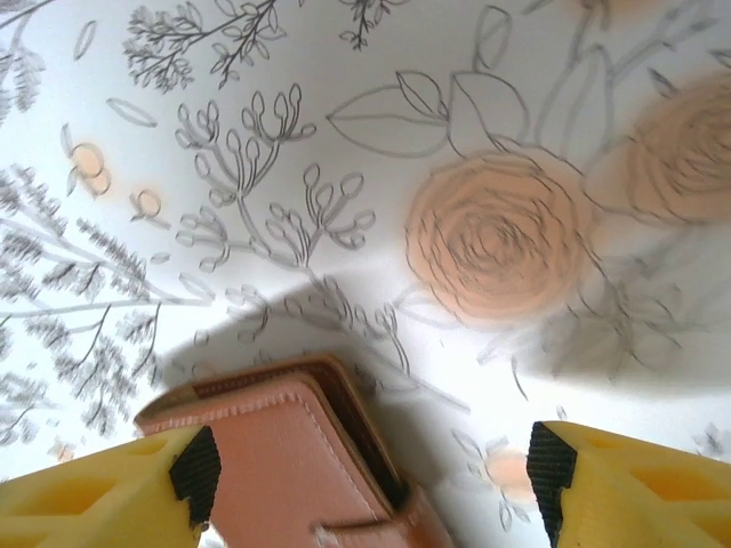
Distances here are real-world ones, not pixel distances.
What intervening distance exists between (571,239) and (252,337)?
0.285 ft

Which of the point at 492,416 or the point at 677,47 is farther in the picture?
the point at 492,416

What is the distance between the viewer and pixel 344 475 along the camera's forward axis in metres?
0.113

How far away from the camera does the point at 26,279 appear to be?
5.72 inches

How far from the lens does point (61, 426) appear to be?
17.5cm

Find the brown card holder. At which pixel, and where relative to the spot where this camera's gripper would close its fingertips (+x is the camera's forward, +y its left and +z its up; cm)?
(290, 450), offset (2.1, 2.1, -1.0)

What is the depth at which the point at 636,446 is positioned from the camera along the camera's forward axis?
0.248ft

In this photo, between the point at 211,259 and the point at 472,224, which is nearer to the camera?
the point at 472,224

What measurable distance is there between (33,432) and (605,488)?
0.696ft

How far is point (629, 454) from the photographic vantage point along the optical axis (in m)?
0.073

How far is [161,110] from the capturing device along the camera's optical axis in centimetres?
10.7

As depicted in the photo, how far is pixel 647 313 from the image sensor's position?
9.4cm

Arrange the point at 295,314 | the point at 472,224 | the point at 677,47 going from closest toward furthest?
the point at 677,47 < the point at 472,224 < the point at 295,314

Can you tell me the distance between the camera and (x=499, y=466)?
0.121 m

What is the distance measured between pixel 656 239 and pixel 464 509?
93 mm

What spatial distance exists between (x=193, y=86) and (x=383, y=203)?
0.169 feet

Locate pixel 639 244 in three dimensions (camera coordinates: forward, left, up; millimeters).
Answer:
(89, -54, 6)

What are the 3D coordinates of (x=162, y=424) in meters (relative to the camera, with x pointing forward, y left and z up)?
(0.126, 0.059, -0.043)
